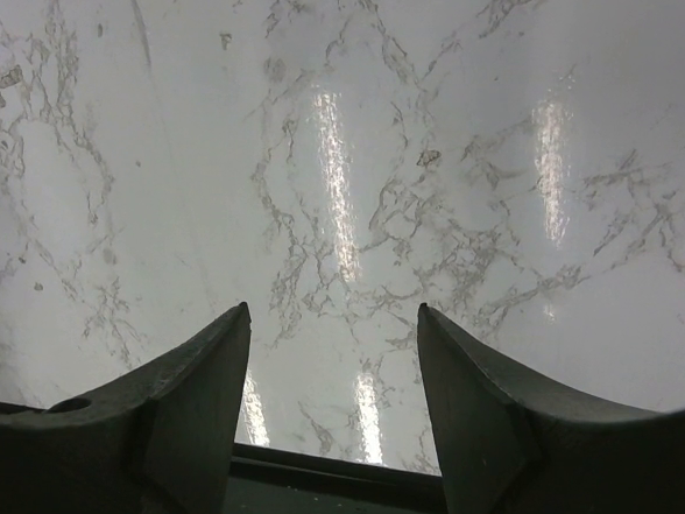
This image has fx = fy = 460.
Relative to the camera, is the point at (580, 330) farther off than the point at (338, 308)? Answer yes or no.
no
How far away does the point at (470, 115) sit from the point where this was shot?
Roughly 22.5 centimeters.
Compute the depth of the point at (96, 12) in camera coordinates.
Depth: 26.2 centimeters.
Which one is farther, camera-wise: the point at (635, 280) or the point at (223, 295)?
The point at (223, 295) is the farther one.
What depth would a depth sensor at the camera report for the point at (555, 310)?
Maybe 25.2 centimeters.
